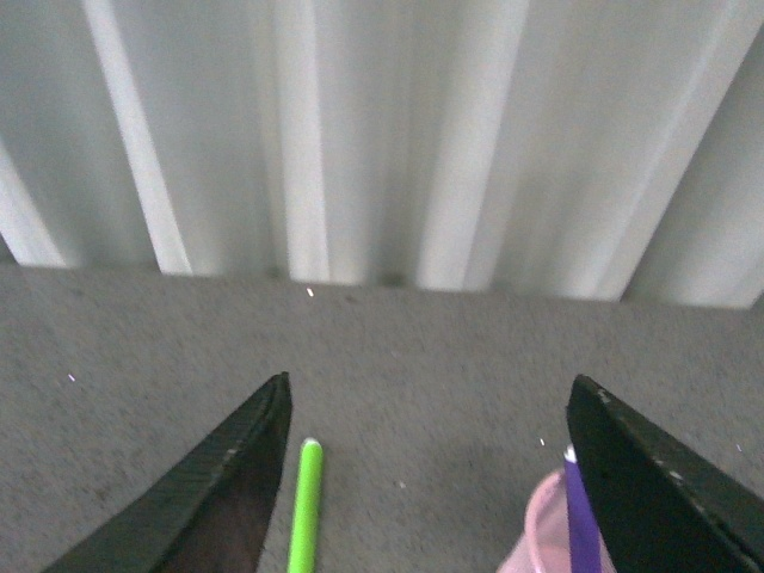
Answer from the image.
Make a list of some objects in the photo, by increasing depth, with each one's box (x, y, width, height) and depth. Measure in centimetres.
- green marker: [288, 438, 36, 135]; 31.9 cm
- white curtain: [0, 0, 764, 307]; 46.6 cm

